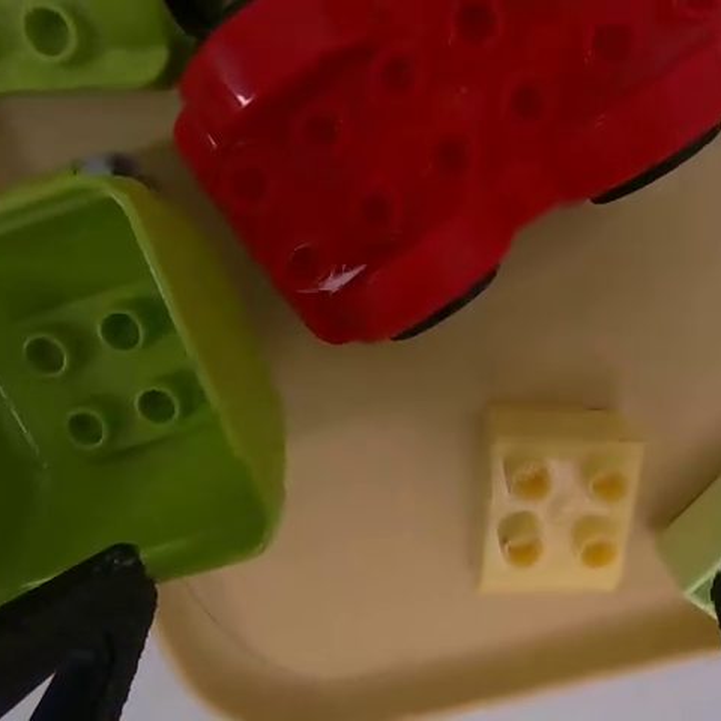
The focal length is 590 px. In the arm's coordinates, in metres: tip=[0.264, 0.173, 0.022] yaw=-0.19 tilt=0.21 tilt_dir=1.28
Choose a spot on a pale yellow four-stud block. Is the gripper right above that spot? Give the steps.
Pale yellow four-stud block: pixel (564, 503)
Spot straight below the gripper: (424, 453)
Offset right in the image ≈ 0.030 m
Offset up in the image ≈ -0.003 m
Image right, in the arm's axes = (cos(yaw), sin(yaw)) = (cos(-0.19), sin(-0.19)) = (0.982, -0.189)
Image up, in the arm's axes = (-sin(yaw), cos(yaw)) = (0.189, 0.982)
Move = offset right * image right + offset up * image up = 0.030 * (0.982, -0.189) + (-0.003) * (0.189, 0.982) = (0.029, -0.009) m
Target = tip + move = (0.264, 0.173) + (0.029, -0.009) = (0.293, 0.164) m
Length of the move = sqrt(0.029^2 + (-0.009)^2) = 0.030 m
Lined up (within 0.02 m)? 0.030 >= 0.02, so no
